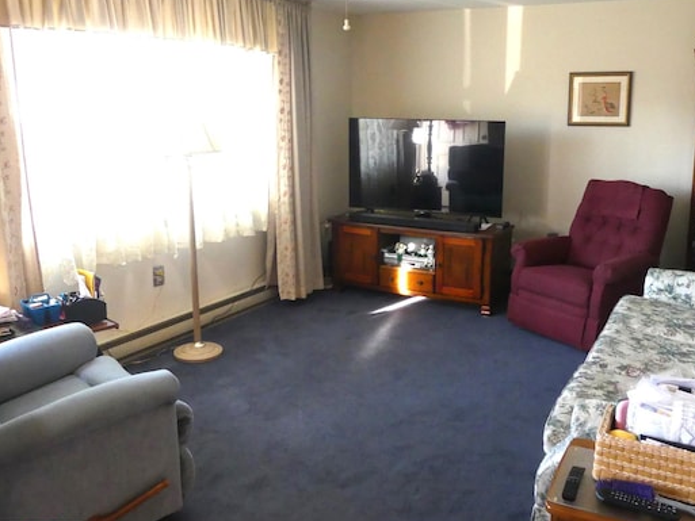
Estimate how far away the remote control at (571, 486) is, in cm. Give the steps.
Opposite edges: (578, 466), (566, 502)
Real size across the line of sight: about 10.0 cm
Size in pixels = sqrt((578 - 566)^2 + (502 - 466)^2) = 38 px
Focal length: about 620 px
Distance = focal length * real size / size in pixels = 620 * 10.0 / 38 = 163.2 cm
